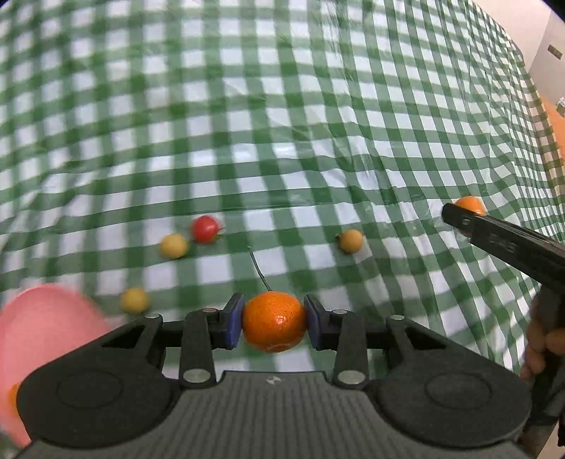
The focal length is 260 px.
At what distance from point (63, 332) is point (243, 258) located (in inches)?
8.74

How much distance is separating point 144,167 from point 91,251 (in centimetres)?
14.3

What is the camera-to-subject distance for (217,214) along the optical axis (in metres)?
0.311

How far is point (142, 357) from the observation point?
63mm

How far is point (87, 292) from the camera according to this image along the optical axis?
0.770 feet

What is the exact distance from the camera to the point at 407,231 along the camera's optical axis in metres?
0.339

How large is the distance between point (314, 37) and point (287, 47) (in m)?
0.056

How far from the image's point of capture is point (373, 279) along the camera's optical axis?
286 millimetres

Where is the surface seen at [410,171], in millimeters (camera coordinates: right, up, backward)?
(226, 108, -389)

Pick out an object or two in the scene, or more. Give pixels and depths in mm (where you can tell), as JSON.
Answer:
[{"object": "red cherry tomato", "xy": [205, 228], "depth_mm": 279}, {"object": "orange tangerine", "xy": [274, 321], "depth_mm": 116}, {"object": "pink bowl", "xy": [46, 335]}, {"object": "thin green stalk", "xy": [257, 268], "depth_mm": 283}]

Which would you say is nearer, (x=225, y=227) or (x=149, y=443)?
(x=149, y=443)

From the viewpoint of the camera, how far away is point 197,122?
359 mm

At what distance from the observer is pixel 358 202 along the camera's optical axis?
13.93 inches

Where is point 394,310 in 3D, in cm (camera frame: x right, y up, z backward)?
(13.3, -8.4, -26.3)

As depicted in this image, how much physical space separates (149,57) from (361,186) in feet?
1.262

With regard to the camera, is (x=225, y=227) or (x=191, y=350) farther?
(x=225, y=227)

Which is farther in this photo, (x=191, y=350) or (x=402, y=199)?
(x=402, y=199)

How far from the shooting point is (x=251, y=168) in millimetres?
358
